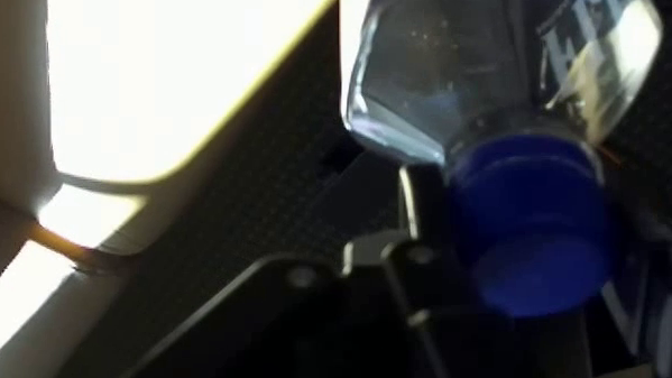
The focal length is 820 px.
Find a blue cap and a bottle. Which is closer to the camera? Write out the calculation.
Blue cap: at (536, 237), depth ~ 14.7 cm
Bottle: at (502, 27), depth ~ 17.7 cm
Comparison: 14.7 < 17.7
Closer to the camera: blue cap
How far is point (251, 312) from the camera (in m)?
0.111
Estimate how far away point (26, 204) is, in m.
0.788
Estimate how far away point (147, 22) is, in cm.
60.9
